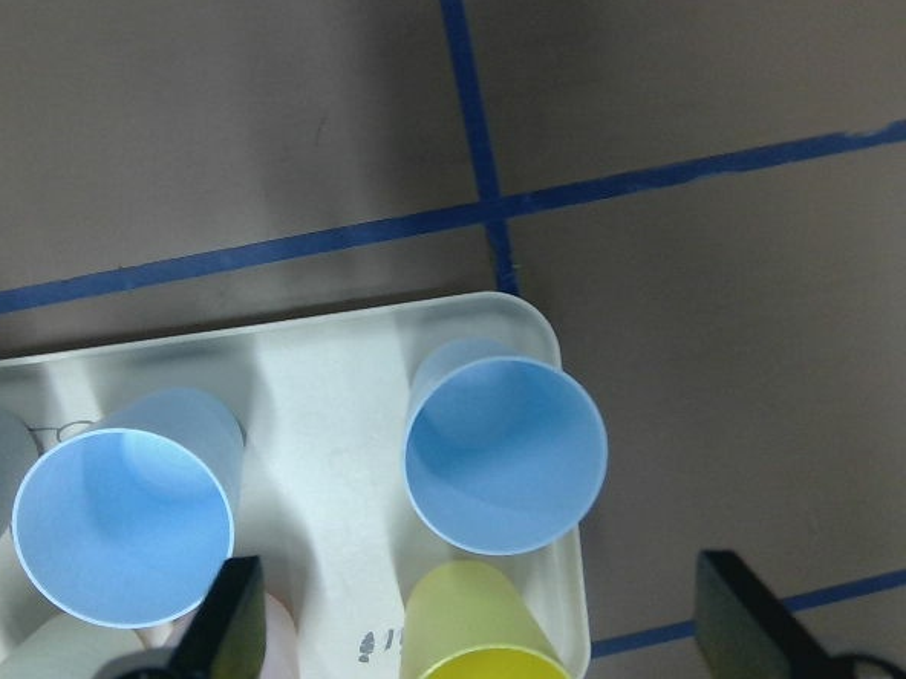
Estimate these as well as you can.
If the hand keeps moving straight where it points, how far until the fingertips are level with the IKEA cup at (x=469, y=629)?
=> 12.8 centimetres
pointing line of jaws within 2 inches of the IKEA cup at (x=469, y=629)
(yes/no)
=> No
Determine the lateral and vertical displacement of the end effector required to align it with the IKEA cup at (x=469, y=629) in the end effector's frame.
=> 0.7 centimetres right and 8.9 centimetres down
